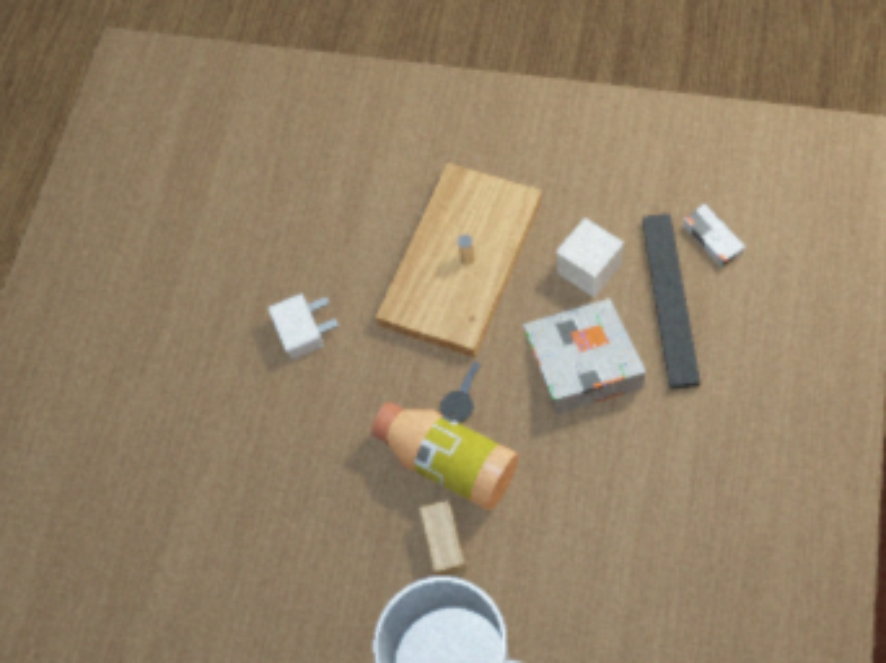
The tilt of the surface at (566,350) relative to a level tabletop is 22°.
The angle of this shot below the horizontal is 64°.
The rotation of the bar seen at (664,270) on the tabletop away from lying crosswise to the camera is 86°.
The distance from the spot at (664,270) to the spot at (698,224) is 51 mm.
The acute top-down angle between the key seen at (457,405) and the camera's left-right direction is 56°.
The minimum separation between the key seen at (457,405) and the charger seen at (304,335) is 107 mm.
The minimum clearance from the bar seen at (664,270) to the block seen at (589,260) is 23 mm.
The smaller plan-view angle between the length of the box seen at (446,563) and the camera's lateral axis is 77°.
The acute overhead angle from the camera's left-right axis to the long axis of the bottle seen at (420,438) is 30°.
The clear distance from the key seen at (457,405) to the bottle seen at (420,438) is 13 mm.
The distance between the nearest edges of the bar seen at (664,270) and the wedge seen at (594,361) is 20 mm.
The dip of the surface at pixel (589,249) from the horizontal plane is 1°.
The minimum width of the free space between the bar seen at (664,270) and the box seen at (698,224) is 10 mm.
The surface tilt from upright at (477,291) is 89°.
